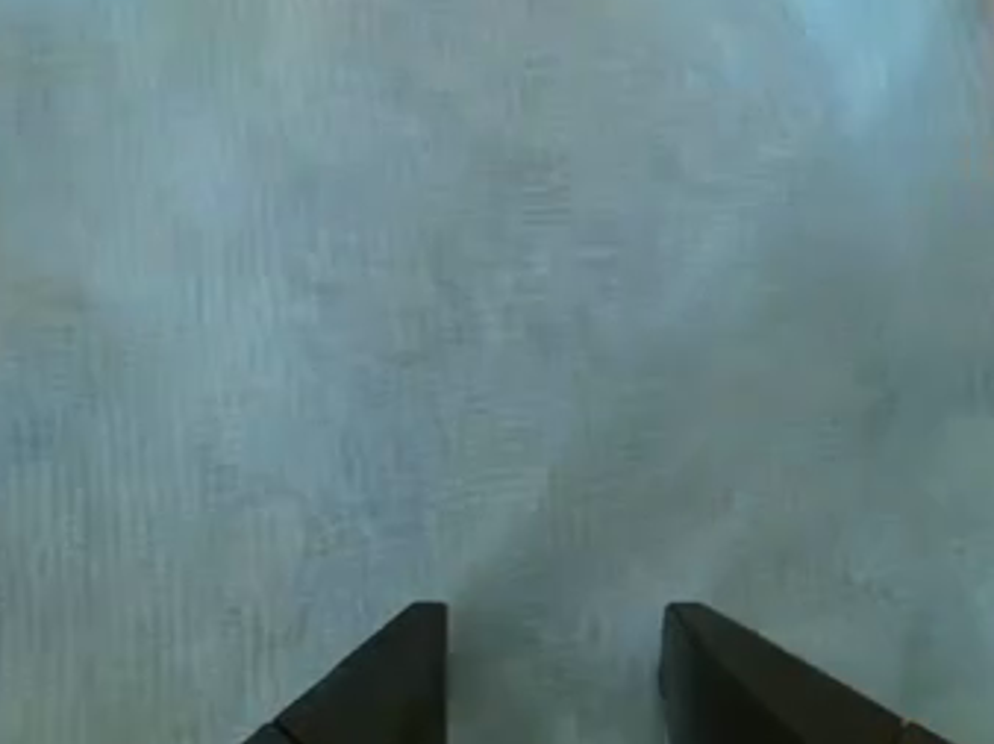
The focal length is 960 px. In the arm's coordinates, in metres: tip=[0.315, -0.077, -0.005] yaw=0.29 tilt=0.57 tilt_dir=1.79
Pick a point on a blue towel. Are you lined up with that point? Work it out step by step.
Blue towel: pixel (283, 289)
Spot straight below the gripper: (568, 651)
Gap right in the image ≈ -0.036 m
Gap up in the image ≈ 0.045 m
Image right, in the arm's axes = (cos(yaw), sin(yaw)) = (cos(0.29), sin(0.29)) = (0.958, 0.286)
Image up, in the arm's axes = (-sin(yaw), cos(yaw)) = (-0.286, 0.958)
Move = gap right × image right + gap up × image up = -0.036 × (0.958, 0.286) + 0.045 × (-0.286, 0.958) = (-0.047, 0.033) m
New position = tip + move = (0.315, -0.077) + (-0.047, 0.033) = (0.268, -0.044) m
Distance to move = √((-0.047)² + 0.033²) = 0.057 m
Lined up (within 0.02 m)? 0.057 ≥ 0.02, so no
